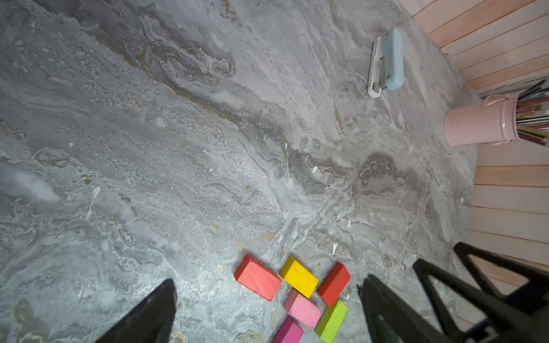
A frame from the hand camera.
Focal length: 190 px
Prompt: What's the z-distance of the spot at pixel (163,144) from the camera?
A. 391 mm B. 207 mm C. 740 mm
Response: B

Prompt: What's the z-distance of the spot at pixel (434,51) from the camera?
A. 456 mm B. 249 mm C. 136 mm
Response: A

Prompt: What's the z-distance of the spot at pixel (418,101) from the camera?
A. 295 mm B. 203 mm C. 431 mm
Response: C

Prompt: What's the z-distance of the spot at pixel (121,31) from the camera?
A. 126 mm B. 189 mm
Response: B

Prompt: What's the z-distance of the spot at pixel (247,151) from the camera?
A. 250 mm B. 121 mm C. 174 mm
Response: A

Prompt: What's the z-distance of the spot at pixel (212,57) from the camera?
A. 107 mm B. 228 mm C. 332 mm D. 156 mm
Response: B

